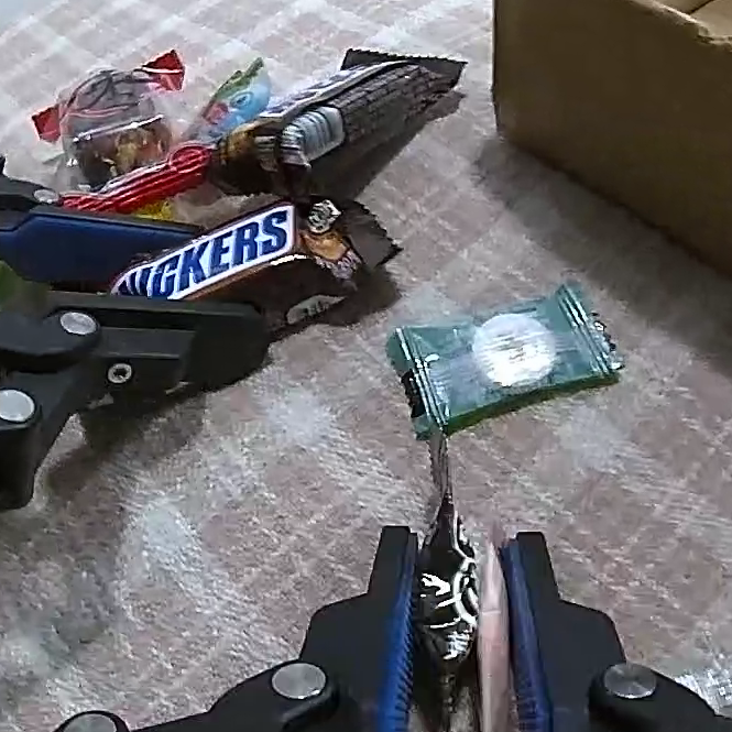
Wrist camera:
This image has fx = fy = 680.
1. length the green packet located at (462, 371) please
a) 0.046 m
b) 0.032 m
a
